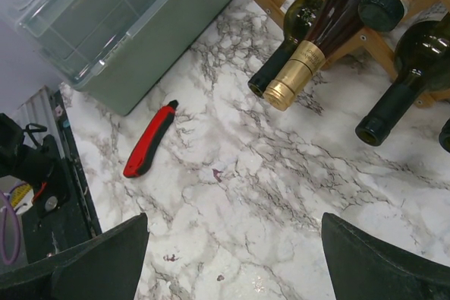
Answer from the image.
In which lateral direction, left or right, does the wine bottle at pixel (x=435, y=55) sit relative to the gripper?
Right
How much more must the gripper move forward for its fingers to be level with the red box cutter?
0.258 m
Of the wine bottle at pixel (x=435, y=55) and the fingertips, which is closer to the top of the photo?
The wine bottle at pixel (x=435, y=55)
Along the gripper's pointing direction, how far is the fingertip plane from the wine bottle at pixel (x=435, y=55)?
0.189 m
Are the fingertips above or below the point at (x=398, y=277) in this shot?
Above
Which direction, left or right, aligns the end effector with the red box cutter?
Left
